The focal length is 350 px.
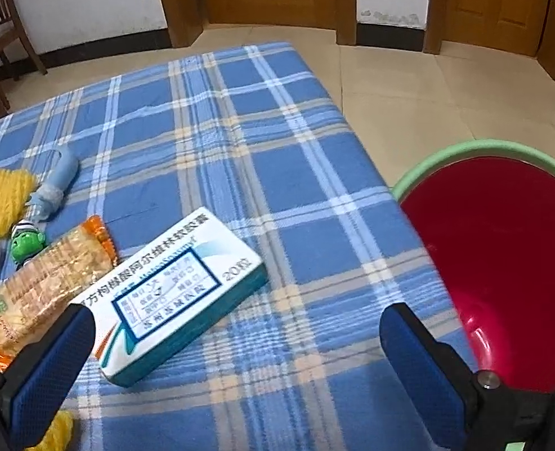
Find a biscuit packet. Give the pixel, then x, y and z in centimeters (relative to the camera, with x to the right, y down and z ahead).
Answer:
(49, 290), at (-11.7, 3.6, 15.0)

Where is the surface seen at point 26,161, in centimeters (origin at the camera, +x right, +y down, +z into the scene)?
(-23.2, -5.7, 25.5)

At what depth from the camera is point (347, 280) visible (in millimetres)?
170

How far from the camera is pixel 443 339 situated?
145 mm

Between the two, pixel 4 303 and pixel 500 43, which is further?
pixel 500 43

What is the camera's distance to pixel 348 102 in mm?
1232

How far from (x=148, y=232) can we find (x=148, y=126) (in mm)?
115

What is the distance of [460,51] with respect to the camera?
1.519 meters

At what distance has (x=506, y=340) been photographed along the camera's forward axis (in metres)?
0.354

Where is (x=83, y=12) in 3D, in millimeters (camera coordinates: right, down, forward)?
(-1091, -1239, 1487)

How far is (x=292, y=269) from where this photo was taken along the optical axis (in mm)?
176

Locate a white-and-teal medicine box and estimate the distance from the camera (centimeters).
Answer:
(179, 295), 14.8 centimeters

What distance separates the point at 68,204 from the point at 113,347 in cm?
13.4

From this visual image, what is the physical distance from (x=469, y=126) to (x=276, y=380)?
1297 mm

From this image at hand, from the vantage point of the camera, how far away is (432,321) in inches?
5.98

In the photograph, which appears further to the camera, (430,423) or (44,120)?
(44,120)

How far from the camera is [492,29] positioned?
1.483 m

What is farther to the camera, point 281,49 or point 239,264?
point 281,49

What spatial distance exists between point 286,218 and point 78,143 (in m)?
0.202
